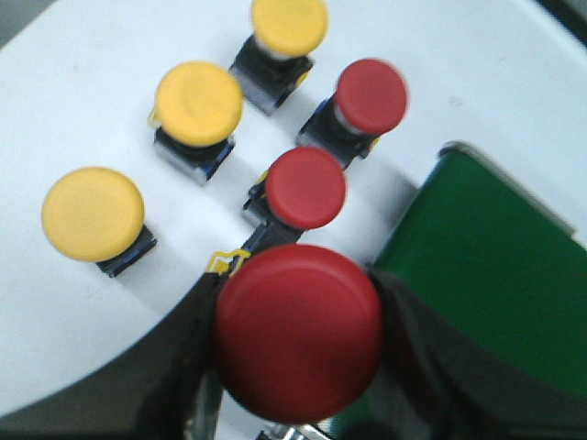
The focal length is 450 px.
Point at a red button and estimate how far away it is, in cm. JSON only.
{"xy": [298, 324], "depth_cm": 10.0}
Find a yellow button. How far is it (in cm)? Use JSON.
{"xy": [93, 215], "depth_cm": 18.0}
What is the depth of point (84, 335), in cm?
23.9
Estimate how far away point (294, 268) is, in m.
0.10
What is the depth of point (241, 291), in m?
0.10
